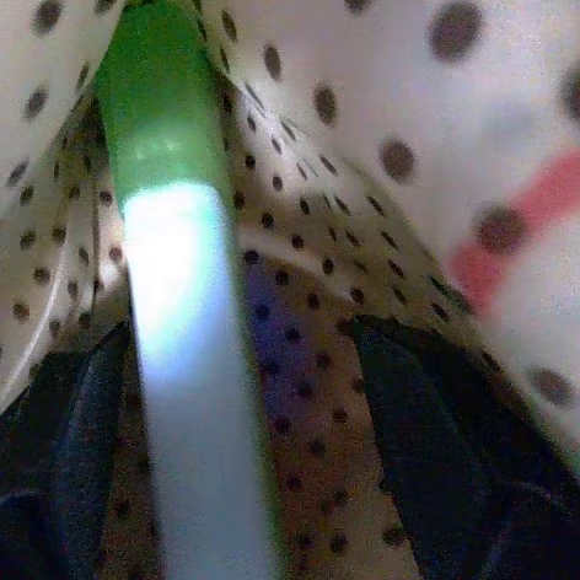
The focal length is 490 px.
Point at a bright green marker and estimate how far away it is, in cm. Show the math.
Position in the image: (155, 98)
Endpoints: (131, 307), (240, 292)
Apparent size = sqrt((240 - 131)^2 + (307 - 292)^2) = 110 px
Actual size: about 2.0 cm
Distance = focal length * actual size / apparent size = 490 * 2.0 / 110 = 8.9 cm
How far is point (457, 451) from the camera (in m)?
0.07
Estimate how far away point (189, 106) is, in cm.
8.9
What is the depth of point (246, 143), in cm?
10.1
